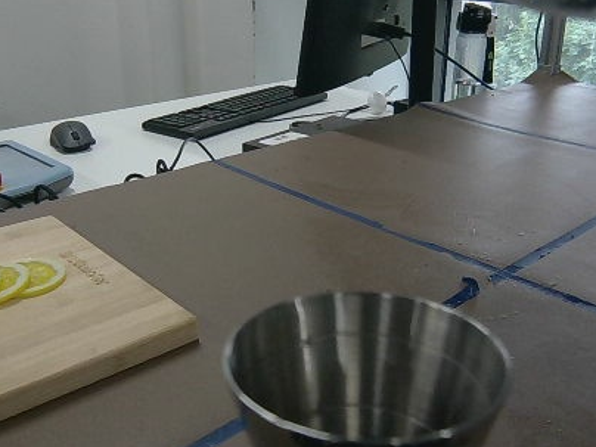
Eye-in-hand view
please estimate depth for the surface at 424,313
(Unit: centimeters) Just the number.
24.2

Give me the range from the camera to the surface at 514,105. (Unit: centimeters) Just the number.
111.6

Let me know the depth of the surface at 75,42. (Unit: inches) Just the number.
105.4

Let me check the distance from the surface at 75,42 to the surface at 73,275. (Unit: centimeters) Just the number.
239.4

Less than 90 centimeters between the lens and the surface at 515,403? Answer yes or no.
yes

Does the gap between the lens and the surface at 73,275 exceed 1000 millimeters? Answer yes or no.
no

